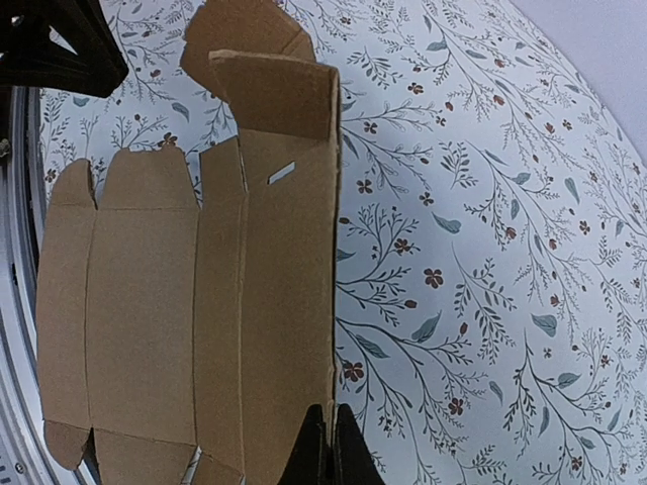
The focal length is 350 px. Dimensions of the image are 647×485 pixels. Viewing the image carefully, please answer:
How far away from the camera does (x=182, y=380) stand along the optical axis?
8.22 inches

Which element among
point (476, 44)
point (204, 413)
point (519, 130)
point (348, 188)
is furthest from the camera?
point (476, 44)

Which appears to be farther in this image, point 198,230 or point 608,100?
point 608,100

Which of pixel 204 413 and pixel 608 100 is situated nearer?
pixel 204 413

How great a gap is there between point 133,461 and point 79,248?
0.533 ft

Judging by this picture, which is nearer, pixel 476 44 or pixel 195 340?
pixel 195 340

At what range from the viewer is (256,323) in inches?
6.92

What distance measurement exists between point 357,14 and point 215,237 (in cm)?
33.1

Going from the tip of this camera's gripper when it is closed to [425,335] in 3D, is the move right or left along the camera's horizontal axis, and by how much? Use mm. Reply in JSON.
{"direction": "right", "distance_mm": 75}

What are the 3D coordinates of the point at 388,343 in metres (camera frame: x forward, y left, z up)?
(0.245, -0.047, -0.076)

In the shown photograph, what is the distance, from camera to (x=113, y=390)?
199mm

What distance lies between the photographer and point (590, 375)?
0.815 feet

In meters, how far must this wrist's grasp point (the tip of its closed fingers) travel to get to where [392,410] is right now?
0.161

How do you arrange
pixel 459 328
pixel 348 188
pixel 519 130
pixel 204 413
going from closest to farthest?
pixel 204 413 < pixel 459 328 < pixel 348 188 < pixel 519 130

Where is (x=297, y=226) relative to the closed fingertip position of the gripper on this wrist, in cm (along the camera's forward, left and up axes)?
(5.8, 1.3, 5.9)

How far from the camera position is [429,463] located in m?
0.217

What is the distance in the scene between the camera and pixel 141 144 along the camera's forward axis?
276 mm

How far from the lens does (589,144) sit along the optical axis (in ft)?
1.119

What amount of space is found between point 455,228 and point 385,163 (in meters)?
0.083

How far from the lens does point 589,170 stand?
0.327 meters

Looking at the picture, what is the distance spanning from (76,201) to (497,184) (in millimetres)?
371

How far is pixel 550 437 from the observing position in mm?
228

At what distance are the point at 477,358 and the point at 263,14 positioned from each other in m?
0.272

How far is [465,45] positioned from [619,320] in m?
0.373

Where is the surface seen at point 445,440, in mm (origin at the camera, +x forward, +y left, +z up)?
(224, -93, -154)

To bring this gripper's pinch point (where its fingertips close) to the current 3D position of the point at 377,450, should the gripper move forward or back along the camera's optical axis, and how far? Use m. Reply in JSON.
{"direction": "back", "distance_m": 0.026}

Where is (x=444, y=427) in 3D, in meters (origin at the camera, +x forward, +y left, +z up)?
(0.227, -0.091, -0.144)
